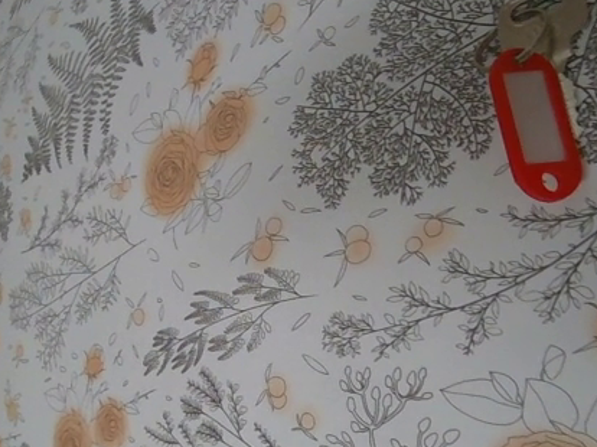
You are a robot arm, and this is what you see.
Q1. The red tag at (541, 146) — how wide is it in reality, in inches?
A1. 0.8 inches

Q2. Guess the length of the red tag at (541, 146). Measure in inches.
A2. 1.9 inches

